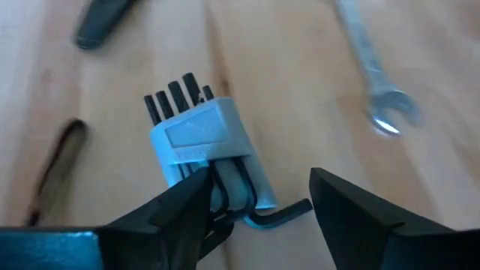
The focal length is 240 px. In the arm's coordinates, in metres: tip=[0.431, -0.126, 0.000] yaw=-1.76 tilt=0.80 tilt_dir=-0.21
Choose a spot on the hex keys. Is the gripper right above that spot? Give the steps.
Hex keys: at (202, 146)
Where the gripper would land: (263, 179)
Gap right in the picture ≈ -0.027 m
Gap up in the picture ≈ 0.011 m
Picture right, in the arm's axes = (cos(yaw), sin(yaw)) = (cos(-1.76), sin(-1.76)) = (-0.188, -0.982)
Picture up, in the arm's axes = (-sin(yaw), cos(yaw)) = (0.982, -0.188)
Move = gap right * picture right + gap up * picture up = -0.027 * (-0.188, -0.982) + 0.011 * (0.982, -0.188) = (0.016, 0.024) m
New position = tip + move = (0.431, -0.126) + (0.016, 0.024) = (0.447, -0.102) m
Distance to move = sqrt(0.016^2 + 0.024^2) = 0.029 m
Lined up (within 0.02 m)? 0.029 >= 0.02, so no
